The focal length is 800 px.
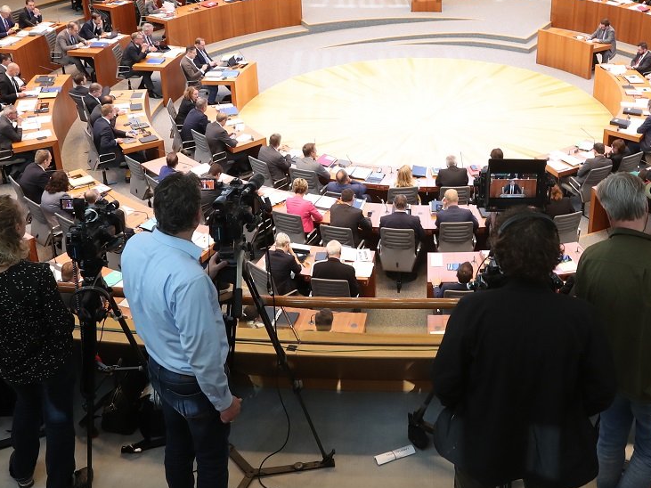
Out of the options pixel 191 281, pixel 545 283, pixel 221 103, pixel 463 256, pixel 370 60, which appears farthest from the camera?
pixel 370 60

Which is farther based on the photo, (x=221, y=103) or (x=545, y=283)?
(x=221, y=103)

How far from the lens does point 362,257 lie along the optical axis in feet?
26.7

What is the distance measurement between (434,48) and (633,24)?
450cm

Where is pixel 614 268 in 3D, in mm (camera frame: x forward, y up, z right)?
(3088, -102, 1152)

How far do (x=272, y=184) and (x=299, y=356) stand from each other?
6775mm

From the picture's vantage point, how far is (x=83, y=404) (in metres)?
5.00

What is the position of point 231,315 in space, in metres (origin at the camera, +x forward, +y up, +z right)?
(4.11, -0.34, -0.45)

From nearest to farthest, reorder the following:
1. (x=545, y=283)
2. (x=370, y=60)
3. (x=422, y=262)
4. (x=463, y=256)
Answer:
(x=545, y=283) → (x=463, y=256) → (x=422, y=262) → (x=370, y=60)

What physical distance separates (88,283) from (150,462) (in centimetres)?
109

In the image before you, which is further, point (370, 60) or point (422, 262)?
point (370, 60)

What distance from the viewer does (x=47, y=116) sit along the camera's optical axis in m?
12.4

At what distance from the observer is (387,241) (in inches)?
342

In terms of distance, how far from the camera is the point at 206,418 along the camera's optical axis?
145 inches

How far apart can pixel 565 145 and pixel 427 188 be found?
404 cm

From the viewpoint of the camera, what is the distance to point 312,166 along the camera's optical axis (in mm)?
10850

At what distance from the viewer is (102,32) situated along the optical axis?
16.3 meters

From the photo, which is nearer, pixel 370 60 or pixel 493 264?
pixel 493 264

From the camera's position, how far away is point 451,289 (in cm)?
713

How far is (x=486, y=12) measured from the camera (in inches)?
754

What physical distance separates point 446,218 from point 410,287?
98 cm

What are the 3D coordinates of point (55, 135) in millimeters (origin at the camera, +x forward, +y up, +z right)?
(12087, 1594, -3822)

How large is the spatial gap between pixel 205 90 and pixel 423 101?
157 inches
